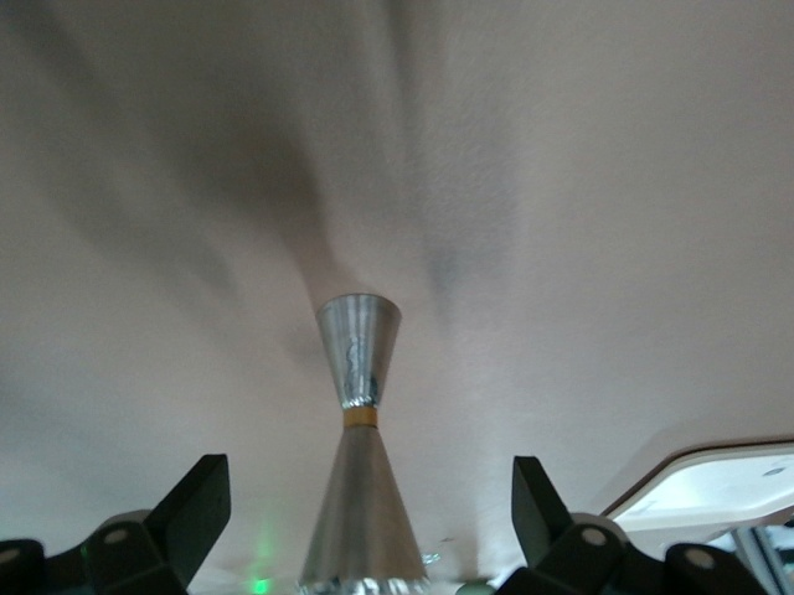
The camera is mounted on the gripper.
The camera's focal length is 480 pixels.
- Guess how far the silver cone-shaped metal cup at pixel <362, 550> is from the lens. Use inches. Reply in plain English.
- The silver cone-shaped metal cup at pixel <362, 550> has a depth from the camera of 6.1in.
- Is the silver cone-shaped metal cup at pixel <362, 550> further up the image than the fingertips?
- No.
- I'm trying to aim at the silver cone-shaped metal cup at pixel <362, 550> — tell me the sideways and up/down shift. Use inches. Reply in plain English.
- Lining the jaws up with the silver cone-shaped metal cup at pixel <362, 550> requires a translation of 0.1in to the left and 0.7in down.
